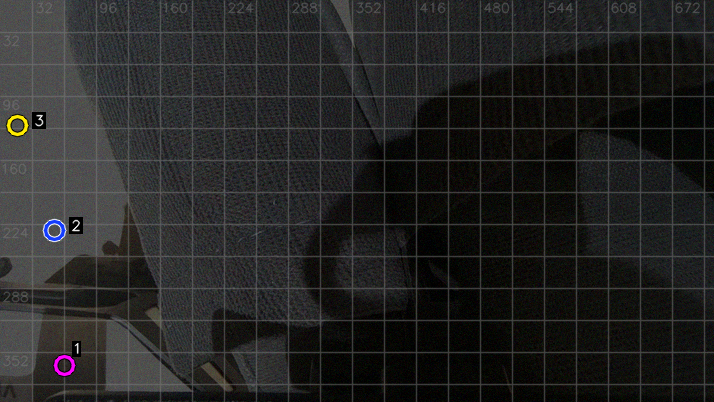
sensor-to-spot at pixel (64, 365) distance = 322 millimeters
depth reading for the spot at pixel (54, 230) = 562 millimeters
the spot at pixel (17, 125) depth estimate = 555 millimeters
